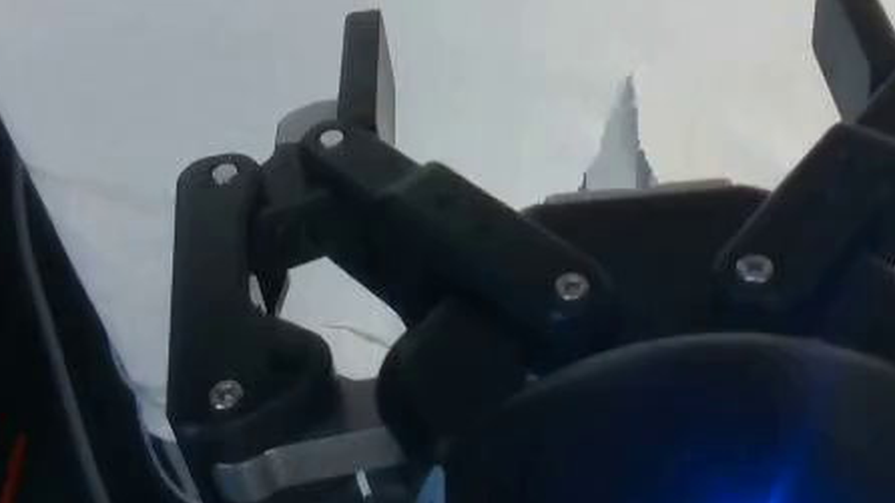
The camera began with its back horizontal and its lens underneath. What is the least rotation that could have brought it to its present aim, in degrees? About 50°.
